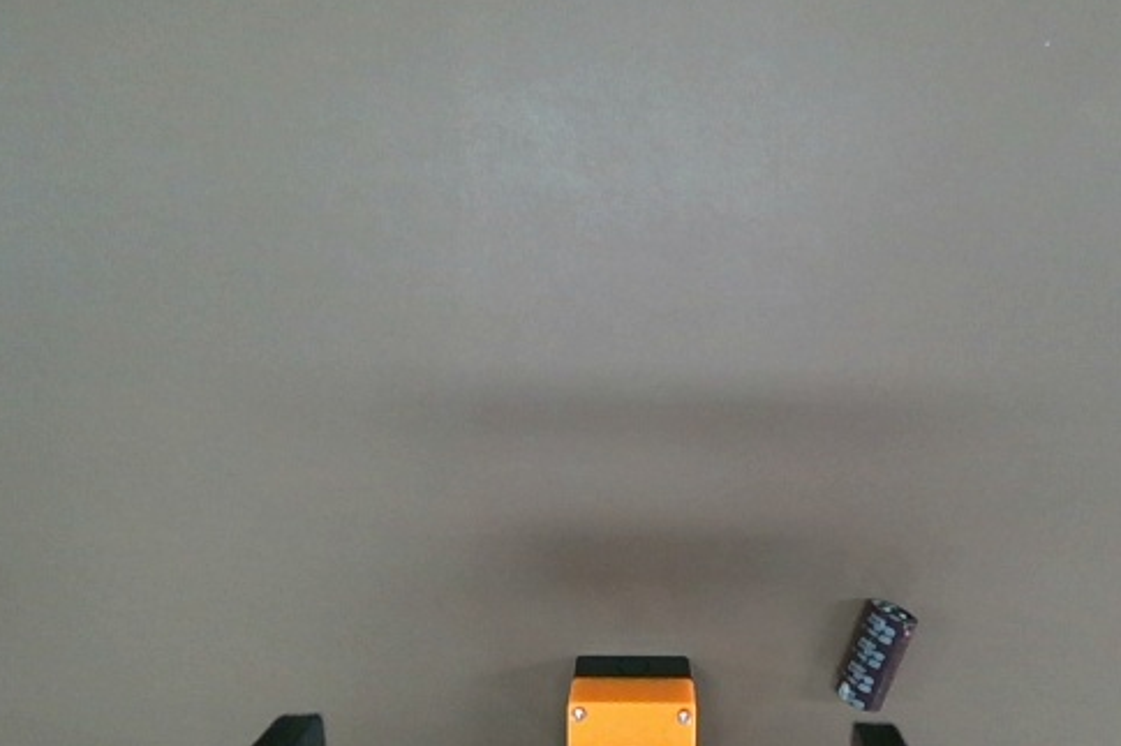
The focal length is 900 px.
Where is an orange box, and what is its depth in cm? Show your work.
Position in the image: (632, 714)
Edges: (566, 741), (693, 744)
Size in pixels = sqrt((693 - 566)^2 + (744 - 741)^2) = 127 px
Real size: about 7.1 cm
Distance = focal length * real size / size in pixels = 900 * 7.1 / 127 = 50.3 cm
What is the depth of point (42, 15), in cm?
48.5
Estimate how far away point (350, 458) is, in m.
0.531
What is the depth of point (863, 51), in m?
0.496
